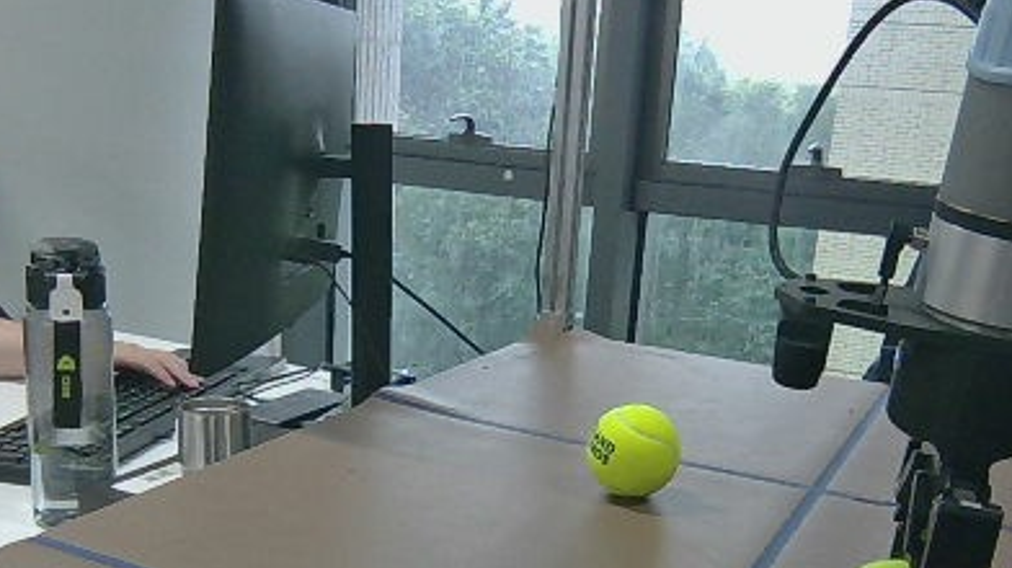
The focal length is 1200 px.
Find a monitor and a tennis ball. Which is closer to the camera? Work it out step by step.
Monitor: pixel (285, 45), depth ~ 107.4 cm
Tennis ball: pixel (633, 455), depth ~ 85.2 cm
Comparison: 85.2 < 107.4
Closer to the camera: tennis ball
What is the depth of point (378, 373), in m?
1.264
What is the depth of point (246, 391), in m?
1.432
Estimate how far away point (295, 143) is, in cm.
114.9
